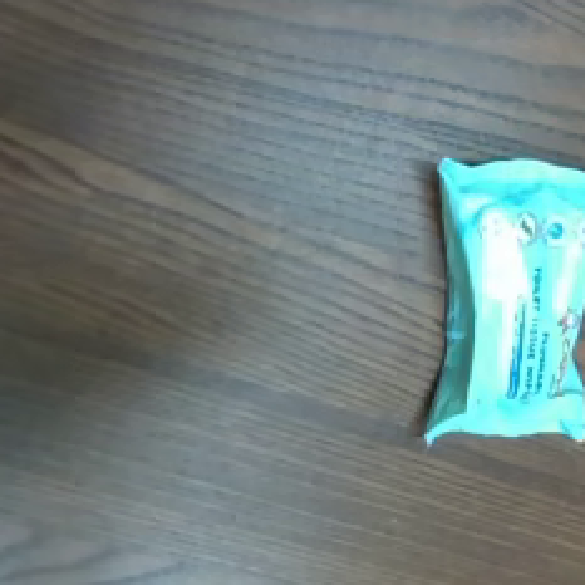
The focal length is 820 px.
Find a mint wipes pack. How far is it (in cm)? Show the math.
Position in the image: (515, 204)
Edges: (510, 434), (523, 161)
Size in pixels = √((523 − 510)² + (434 − 161)²) = 273 px
Real size ≈ 12.2 cm
Distance = focal length × real size / size in pixels = 820 × 12.2 / 273 = 36.6 cm
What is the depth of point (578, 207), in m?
0.36
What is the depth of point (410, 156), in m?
0.35
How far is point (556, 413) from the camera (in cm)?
38.0
